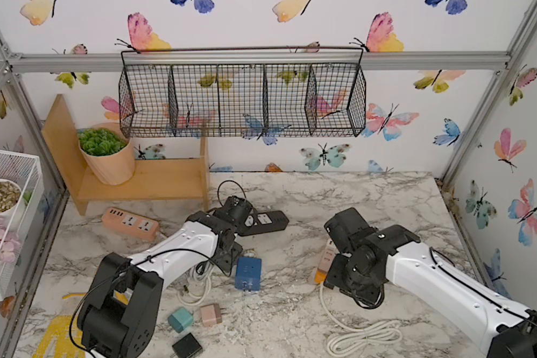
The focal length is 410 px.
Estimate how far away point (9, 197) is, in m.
0.71
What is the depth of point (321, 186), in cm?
122.3
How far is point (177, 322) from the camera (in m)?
0.92
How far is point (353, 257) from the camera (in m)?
0.65
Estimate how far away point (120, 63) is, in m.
0.93
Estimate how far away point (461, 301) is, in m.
0.51
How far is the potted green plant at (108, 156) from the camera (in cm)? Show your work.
Endpoints: (84, 156), (133, 156)
Actual size ≈ 12.3 cm
Size in the image = 133 - 84 = 49 px
Distance from the camera = focal length × actual size / size in the image = 410 × 12.3 / 49 = 102.9 cm
